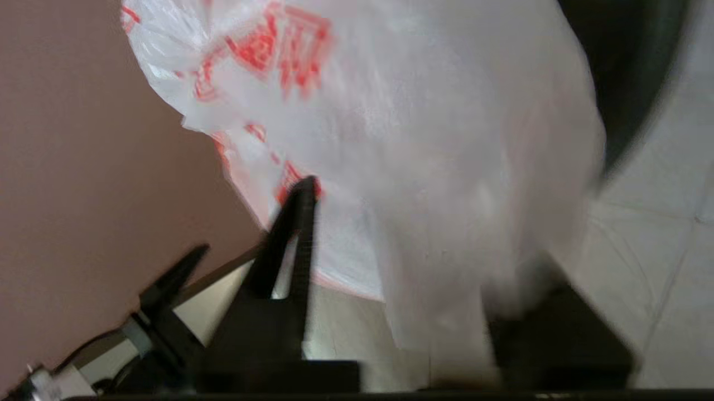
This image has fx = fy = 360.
Of point 48,66 and point 389,358, the more remote from the camera is point 389,358.
From the lens, point 37,120 is about forty-five centimetres away.
The distance between the lens and point 93,212 is fifty-three centimetres.
The camera's distance to point 51,224 comes out to forty-nine centimetres.
In camera coordinates, point 194,235 has a depth of sixty-five centimetres.
Point 326,328 is at a depth of one hundred one centimetres.
The distance from point 389,358 to point 326,328 is twenty-three centimetres.
The straight-line distance between point 48,66 and point 37,120 is seven centimetres.
